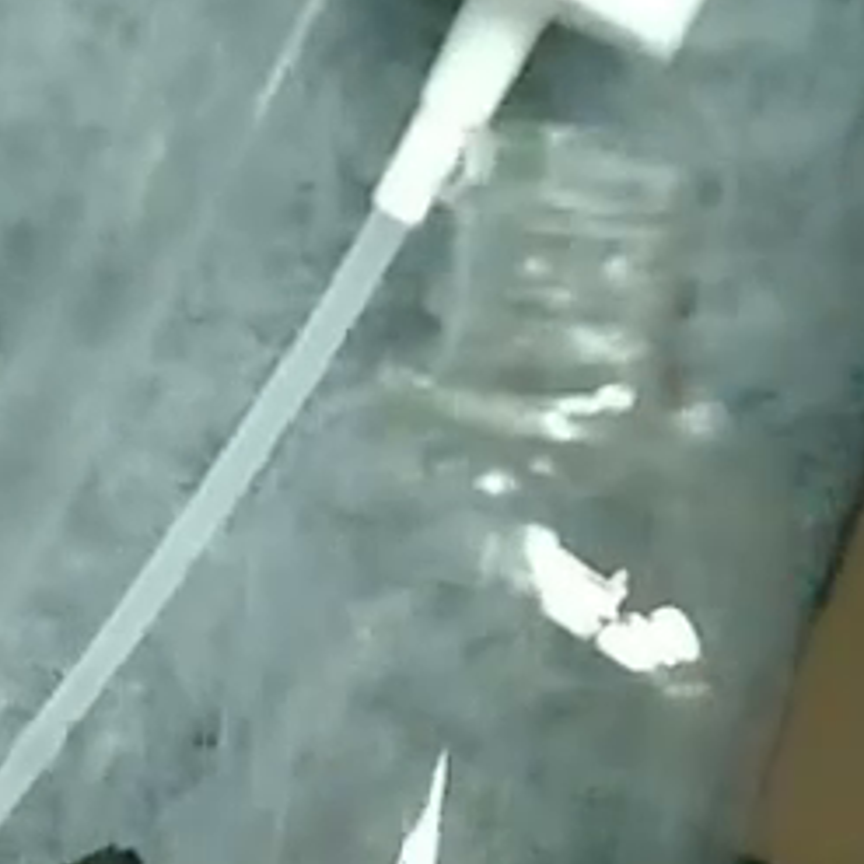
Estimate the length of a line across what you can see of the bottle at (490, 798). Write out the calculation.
True size: about 4.6 cm
Edge pixels: (248, 757), (737, 841)
Size in pixels = sqrt((737 - 248)^2 + (841 - 757)^2) = 496 px
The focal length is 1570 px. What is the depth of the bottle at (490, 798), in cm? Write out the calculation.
Depth = focal length * true size / size in pixels = 1570 * 4.6 / 496 = 14.6 cm
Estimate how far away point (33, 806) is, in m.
0.149
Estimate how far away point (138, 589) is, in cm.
14.0
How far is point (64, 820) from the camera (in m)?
0.150
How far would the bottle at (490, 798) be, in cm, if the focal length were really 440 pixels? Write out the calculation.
Depth = focal length * true size / size in pixels = 440 * 4.6 / 496 = 4.1 cm
